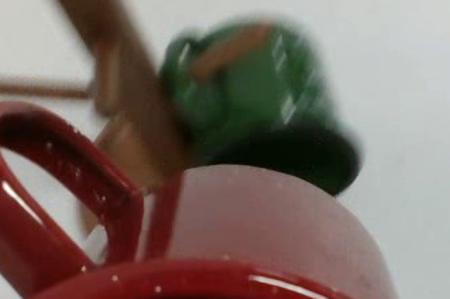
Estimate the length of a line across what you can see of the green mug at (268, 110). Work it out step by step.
Physical size: about 6.8 cm
Opposite edges: (194, 143), (326, 86)
Size in the image = sqrt((326 - 194)^2 + (143 - 86)^2) = 144 px
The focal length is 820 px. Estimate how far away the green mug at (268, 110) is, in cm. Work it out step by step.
Distance from the camera = focal length * physical size / size in the image = 820 * 6.8 / 144 = 38.7 cm
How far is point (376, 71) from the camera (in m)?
0.535
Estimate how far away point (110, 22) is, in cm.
31.5
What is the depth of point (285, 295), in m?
0.124
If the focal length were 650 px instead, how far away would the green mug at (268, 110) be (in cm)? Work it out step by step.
Distance from the camera = focal length * physical size / size in the image = 650 * 6.8 / 144 = 30.7 cm
